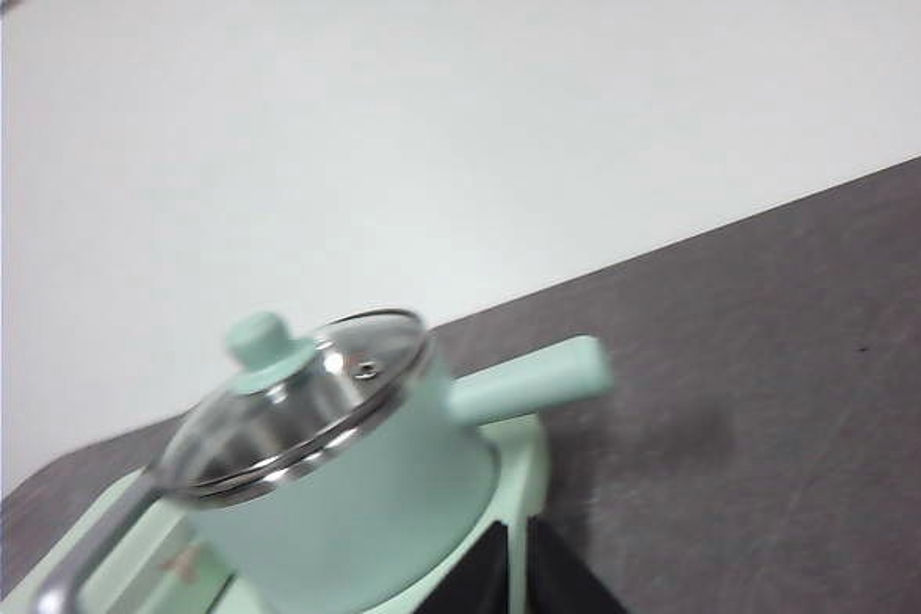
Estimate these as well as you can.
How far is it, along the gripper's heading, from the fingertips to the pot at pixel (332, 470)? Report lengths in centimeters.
Around 17.1 cm.
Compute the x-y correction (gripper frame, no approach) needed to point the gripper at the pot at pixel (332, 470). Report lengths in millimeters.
Left 81 mm and down 81 mm.
